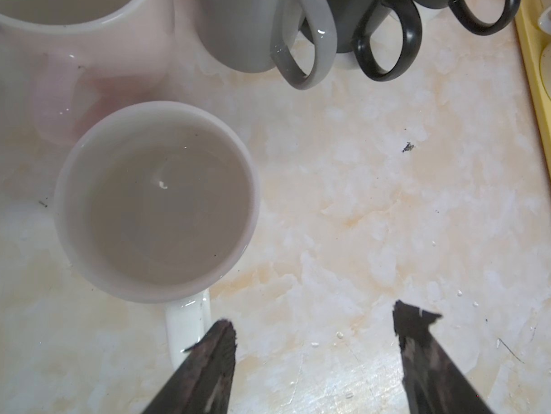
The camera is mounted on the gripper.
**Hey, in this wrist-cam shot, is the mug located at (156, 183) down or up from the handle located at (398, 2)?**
down

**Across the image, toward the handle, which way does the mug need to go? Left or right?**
right

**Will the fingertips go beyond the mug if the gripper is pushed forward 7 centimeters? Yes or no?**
No

